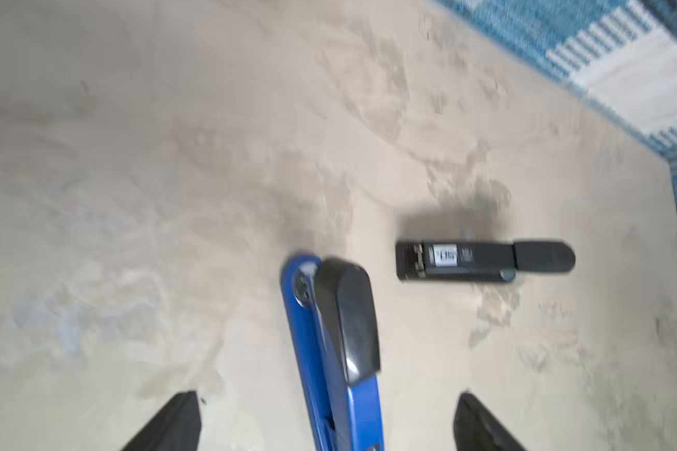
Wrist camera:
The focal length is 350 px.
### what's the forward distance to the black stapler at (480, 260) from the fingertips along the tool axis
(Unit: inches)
6.7 in

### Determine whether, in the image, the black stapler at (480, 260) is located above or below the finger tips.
above

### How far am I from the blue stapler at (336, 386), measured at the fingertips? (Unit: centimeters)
11.7 cm

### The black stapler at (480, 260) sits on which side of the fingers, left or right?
right

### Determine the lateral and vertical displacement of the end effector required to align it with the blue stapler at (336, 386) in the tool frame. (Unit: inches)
right: 0.4 in and down: 3.5 in

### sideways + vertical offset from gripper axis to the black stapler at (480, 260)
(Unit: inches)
right: 5.1 in and down: 2.7 in

